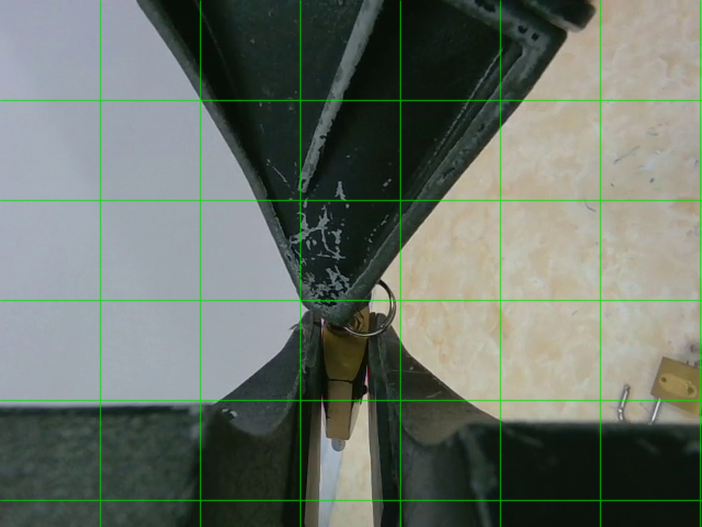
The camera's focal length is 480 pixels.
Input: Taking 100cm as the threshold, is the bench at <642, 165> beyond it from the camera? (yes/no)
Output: no
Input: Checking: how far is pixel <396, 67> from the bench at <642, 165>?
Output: 43.3cm
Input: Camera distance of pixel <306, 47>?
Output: 7.7cm
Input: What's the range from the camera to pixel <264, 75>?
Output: 8.2cm
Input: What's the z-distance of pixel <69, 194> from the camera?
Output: 56.1cm
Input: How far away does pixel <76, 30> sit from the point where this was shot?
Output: 56.1cm
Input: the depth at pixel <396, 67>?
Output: 7.4cm
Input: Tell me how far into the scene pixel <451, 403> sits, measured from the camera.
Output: 8.0cm
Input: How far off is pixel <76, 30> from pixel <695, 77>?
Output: 65.5cm
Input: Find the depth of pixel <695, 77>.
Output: 39.9cm
